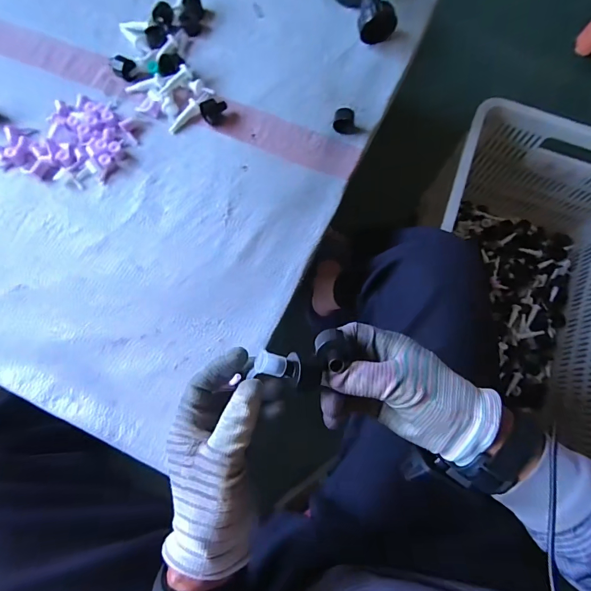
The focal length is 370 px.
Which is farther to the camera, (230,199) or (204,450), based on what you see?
(230,199)

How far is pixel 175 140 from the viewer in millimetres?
546

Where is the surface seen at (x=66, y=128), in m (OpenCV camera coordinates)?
(-0.327, -0.239, 0.536)

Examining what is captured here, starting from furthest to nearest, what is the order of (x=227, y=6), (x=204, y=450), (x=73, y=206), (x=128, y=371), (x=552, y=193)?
(x=552, y=193) → (x=227, y=6) → (x=73, y=206) → (x=128, y=371) → (x=204, y=450)

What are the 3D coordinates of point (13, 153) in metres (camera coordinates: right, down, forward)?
(-0.393, -0.199, 0.522)

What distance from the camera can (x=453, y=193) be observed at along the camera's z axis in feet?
2.169

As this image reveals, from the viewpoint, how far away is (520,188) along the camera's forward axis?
35.58 inches

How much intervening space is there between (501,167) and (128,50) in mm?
786

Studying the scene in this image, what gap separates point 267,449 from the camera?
2.745 ft

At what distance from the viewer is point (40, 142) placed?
52.3 cm

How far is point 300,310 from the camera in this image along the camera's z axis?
91.1cm

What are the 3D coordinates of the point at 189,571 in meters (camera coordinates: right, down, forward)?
(-0.072, 0.187, 0.254)

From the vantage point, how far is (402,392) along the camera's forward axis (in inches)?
11.11

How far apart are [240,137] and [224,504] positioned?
0.476 metres

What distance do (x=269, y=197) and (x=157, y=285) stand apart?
0.193m

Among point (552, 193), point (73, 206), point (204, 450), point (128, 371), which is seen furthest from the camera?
point (552, 193)

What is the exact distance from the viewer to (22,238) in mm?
504

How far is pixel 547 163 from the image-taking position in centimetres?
81.7

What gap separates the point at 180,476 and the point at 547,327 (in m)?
0.925

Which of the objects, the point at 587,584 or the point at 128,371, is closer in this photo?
the point at 587,584

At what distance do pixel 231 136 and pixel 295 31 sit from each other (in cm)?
21.7

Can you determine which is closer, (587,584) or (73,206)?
(587,584)

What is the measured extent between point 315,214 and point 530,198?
0.696 metres
